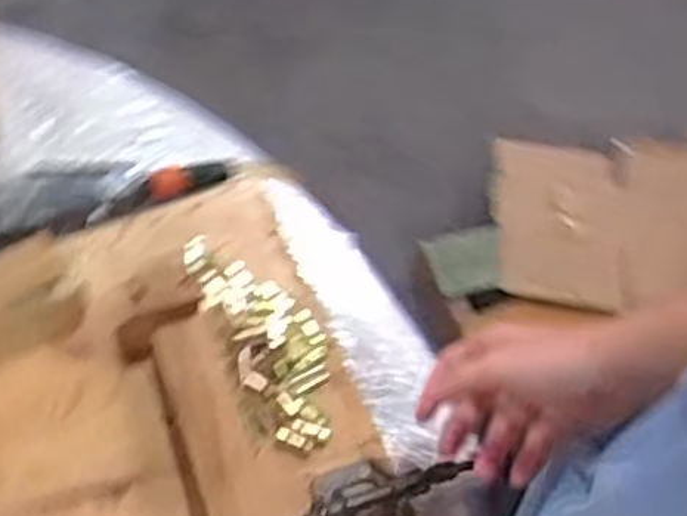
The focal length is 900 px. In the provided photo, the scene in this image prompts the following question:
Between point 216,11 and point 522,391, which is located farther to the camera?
point 216,11

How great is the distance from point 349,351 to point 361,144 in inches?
42.37

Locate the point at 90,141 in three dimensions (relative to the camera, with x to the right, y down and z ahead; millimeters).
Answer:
(-240, -109, 833)

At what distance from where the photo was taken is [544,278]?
1.566 metres

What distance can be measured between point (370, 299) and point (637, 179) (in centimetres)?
97.3

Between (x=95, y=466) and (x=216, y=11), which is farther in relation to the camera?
(x=216, y=11)

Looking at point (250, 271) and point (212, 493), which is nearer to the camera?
point (212, 493)

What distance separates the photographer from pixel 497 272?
1.556 meters

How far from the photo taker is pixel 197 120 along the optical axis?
33.71 inches

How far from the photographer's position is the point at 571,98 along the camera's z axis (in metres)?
2.014

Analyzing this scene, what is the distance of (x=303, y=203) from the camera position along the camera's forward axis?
836 mm

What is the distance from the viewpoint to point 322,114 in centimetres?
180.0

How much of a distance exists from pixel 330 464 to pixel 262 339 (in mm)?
108

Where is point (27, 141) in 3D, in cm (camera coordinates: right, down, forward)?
(-30.1, -10.8, 82.5)

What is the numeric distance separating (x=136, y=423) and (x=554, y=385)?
0.334m

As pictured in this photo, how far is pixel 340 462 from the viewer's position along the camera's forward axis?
2.436ft

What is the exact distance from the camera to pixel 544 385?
2.084 ft

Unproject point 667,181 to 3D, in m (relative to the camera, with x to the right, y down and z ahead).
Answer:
(0.539, -0.139, 1.652)

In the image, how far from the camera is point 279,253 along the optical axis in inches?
31.70

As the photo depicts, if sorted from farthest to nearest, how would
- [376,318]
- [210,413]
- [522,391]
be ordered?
[376,318] → [210,413] → [522,391]

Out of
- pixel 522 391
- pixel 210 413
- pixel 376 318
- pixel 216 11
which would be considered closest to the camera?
pixel 522 391

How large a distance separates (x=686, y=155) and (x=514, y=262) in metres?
0.355

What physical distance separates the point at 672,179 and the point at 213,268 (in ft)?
3.621
